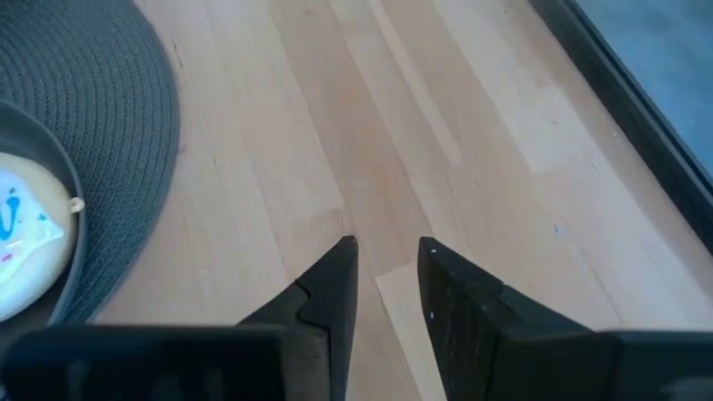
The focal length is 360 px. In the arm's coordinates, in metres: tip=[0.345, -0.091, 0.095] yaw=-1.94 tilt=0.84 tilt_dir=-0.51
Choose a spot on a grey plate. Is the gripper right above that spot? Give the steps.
Grey plate: at (28, 140)
Going straight down, the gripper lands at: (349, 316)
Error right in the image ≈ -0.179 m
Error up in the image ≈ 0.083 m
Image right, in the arm's axes = (cos(yaw), sin(yaw)) = (cos(-1.94), sin(-1.94)) = (-0.361, -0.933)
Image up, in the arm's axes = (-sin(yaw), cos(yaw)) = (0.933, -0.361)
Move = error right × image right + error up × image up = -0.179 × (-0.361, -0.933) + 0.083 × (0.933, -0.361) = (0.142, 0.137) m
Target = tip + move = (0.345, -0.091) + (0.142, 0.137) = (0.487, 0.046) m
Distance to move = √(0.142² + 0.137²) = 0.197 m
Lined up (within 0.02 m)? 0.197 ≥ 0.02, so no
